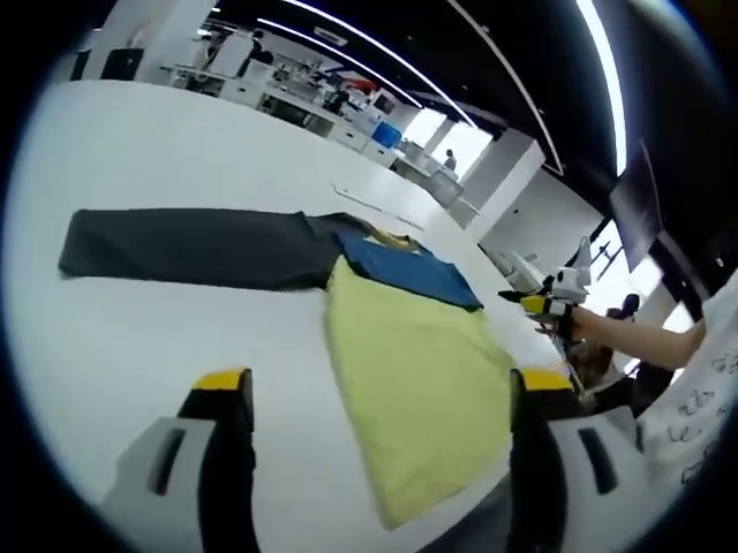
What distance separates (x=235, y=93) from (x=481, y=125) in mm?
5804

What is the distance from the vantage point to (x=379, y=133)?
101.64 inches

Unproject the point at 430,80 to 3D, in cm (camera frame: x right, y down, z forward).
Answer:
(113.9, -426.1, 414.0)

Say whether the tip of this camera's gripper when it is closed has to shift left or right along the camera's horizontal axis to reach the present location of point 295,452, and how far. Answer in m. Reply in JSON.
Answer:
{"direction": "left", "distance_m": 0.054}

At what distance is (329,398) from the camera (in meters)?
0.171

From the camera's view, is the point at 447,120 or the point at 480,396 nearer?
the point at 480,396

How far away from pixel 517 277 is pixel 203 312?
278.6cm

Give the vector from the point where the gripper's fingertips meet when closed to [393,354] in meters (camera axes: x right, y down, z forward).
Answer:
(0.017, 0.039, 0.121)

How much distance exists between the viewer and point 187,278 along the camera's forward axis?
0.531 feet

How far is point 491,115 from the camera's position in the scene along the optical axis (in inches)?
161.30

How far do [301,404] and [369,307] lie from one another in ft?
0.481

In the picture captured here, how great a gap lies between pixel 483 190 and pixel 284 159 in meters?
4.466

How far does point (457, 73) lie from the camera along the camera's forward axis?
3.296 m

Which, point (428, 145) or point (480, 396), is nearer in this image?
point (480, 396)

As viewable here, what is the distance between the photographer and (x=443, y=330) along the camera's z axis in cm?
33.5

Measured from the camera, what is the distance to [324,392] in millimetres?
173

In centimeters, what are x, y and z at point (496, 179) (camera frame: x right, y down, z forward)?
(219.7, -170.9, 398.5)

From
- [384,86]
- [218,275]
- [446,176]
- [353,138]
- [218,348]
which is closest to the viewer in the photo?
[218,348]

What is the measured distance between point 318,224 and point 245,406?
0.307 m

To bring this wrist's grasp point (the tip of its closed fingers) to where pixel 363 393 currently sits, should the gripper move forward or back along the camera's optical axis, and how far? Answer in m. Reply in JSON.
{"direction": "forward", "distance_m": 0.066}

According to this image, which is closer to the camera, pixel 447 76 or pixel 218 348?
pixel 218 348

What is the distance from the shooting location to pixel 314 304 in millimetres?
240

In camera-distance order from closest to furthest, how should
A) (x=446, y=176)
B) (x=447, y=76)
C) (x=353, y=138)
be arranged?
1. (x=353, y=138)
2. (x=446, y=176)
3. (x=447, y=76)

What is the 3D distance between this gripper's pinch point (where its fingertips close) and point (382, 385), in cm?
10.0

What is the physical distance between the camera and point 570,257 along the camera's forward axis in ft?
12.362

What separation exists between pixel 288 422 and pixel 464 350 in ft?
0.867

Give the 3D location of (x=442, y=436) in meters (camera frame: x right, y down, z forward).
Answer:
(0.061, 0.164, 0.192)
